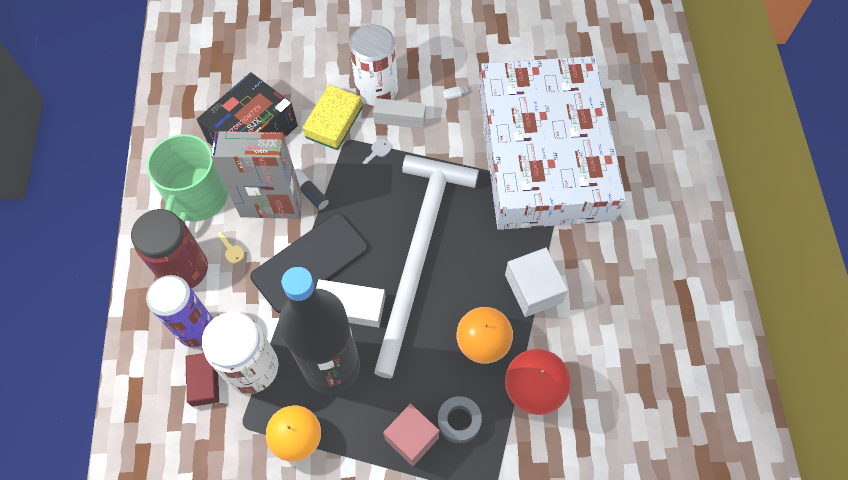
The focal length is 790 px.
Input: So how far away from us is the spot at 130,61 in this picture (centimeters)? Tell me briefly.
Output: I'd estimate 241.9 centimeters.
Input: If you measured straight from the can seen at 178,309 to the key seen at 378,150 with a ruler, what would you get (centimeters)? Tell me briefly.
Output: About 39.9 centimeters apart.
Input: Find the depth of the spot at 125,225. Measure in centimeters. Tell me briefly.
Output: Its depth is about 114.6 centimeters.
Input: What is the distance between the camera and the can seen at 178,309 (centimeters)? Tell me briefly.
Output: The depth is 95.0 centimeters.
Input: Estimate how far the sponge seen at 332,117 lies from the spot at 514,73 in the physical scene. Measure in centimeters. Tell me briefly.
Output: I'd say 28.1 centimeters.
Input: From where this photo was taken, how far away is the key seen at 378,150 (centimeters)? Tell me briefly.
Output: 119.3 centimeters or so.
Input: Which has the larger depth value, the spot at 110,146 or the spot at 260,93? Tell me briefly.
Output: It would be the spot at 110,146.
